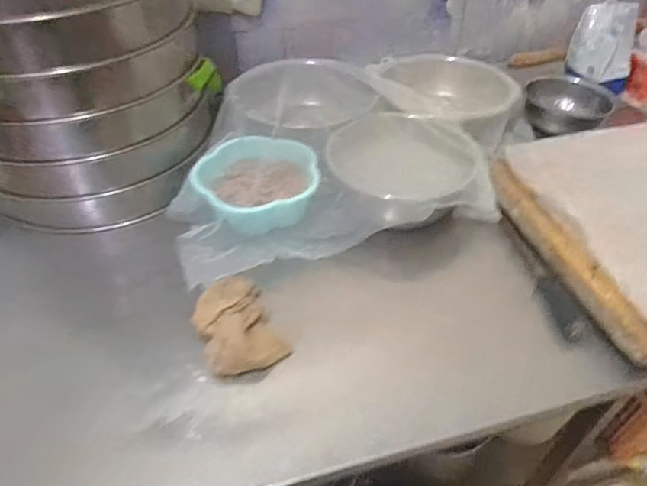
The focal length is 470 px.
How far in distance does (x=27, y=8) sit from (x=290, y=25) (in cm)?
77.2

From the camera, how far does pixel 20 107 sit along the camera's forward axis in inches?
35.77

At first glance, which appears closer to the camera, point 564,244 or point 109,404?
point 564,244

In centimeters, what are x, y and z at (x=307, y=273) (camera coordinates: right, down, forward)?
(-3.1, 6.3, 95.7)

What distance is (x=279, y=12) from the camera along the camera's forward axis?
1421 mm

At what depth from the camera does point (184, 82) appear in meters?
1.042

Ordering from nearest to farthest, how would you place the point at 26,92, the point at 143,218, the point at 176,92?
1. the point at 26,92
2. the point at 176,92
3. the point at 143,218

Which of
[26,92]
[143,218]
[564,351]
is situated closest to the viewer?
[564,351]

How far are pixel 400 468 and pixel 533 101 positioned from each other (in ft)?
3.536

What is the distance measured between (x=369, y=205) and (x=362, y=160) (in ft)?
0.491

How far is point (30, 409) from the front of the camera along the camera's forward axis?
1085mm

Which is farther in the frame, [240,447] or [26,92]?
[26,92]

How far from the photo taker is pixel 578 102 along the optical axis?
4.409 ft

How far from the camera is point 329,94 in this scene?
124.4 cm

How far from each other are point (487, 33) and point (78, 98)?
1321mm

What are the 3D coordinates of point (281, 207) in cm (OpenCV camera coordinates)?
(-8.4, -7.3, 97.3)

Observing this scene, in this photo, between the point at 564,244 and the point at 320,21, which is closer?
the point at 564,244

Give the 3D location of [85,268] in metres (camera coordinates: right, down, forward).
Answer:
(-0.550, 0.059, 1.114)

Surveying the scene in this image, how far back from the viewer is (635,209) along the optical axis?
37.06 inches

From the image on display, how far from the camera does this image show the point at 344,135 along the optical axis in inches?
42.69

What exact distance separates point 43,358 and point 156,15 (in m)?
0.779

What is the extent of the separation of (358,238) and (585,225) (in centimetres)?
45.7

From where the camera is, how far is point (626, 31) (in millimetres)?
1388
